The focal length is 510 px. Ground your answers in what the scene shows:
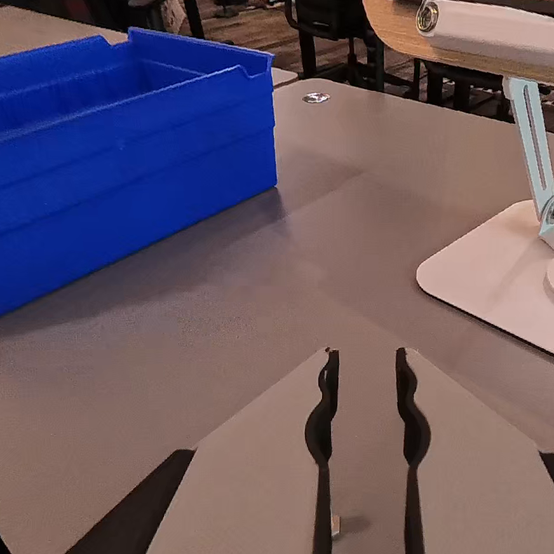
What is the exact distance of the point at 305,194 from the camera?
0.50 m

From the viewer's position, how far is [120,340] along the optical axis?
35.0cm

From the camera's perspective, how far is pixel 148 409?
0.953 feet

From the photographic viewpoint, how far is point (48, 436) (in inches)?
11.27

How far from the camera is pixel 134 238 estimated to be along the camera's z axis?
17.23 inches

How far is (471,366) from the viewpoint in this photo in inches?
10.86

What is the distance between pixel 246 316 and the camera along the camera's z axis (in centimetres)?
35.1
